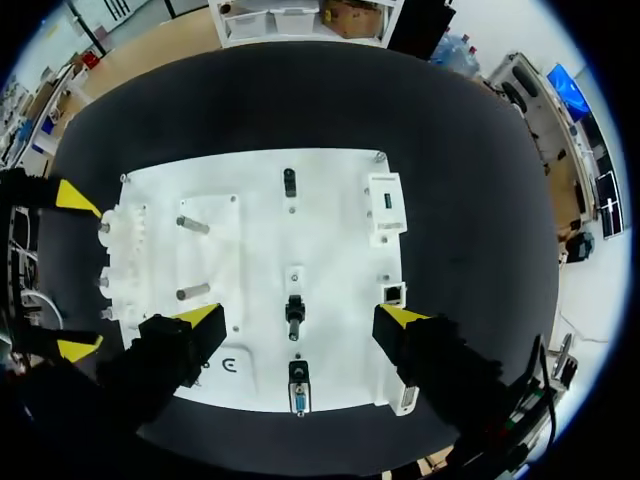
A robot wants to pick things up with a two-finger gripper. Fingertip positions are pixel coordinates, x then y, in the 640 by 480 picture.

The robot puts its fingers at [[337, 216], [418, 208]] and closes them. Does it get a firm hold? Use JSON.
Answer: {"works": true}

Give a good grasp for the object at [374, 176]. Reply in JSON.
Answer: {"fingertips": [[351, 209], [407, 207]]}

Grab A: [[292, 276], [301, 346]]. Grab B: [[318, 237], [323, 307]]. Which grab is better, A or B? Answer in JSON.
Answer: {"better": "A", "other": "misses"}

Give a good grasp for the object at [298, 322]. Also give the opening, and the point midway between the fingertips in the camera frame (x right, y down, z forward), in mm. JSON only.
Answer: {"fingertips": [[272, 313], [320, 312]], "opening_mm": 35, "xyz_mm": [-9, 58, 148]}

